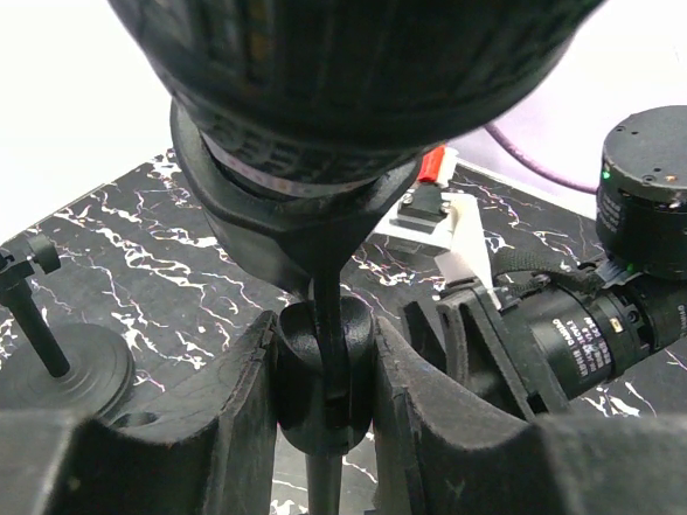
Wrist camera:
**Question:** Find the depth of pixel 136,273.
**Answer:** About 52.2 cm

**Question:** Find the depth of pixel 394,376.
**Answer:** About 9.5 cm

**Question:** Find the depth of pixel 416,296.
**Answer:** About 52.3 cm

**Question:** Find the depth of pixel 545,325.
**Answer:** About 23.5 cm

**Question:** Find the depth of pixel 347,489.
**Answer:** About 38.0 cm

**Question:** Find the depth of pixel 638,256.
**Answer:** About 22.3 cm

